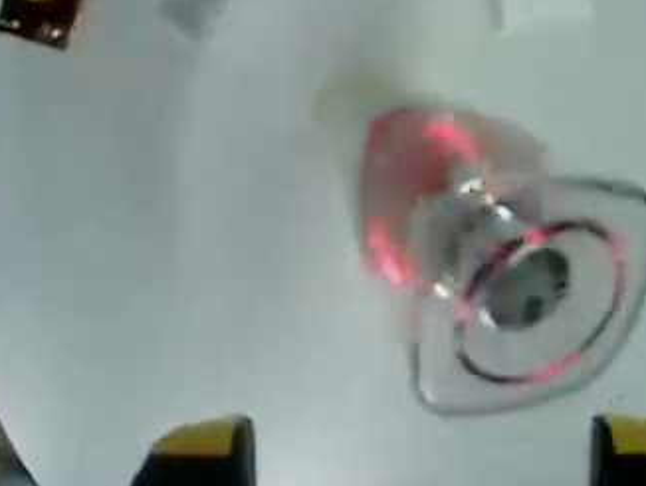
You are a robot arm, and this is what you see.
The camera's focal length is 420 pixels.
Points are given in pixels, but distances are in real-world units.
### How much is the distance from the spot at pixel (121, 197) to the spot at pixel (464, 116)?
18.6 cm

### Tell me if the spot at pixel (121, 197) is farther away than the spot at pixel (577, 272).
Nope.

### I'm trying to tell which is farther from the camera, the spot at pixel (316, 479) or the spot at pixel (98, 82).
The spot at pixel (316, 479), it's more distant.

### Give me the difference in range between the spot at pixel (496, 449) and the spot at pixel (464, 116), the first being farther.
By about 13.8 cm.

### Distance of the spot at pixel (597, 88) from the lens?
Maybe 19.1 cm.

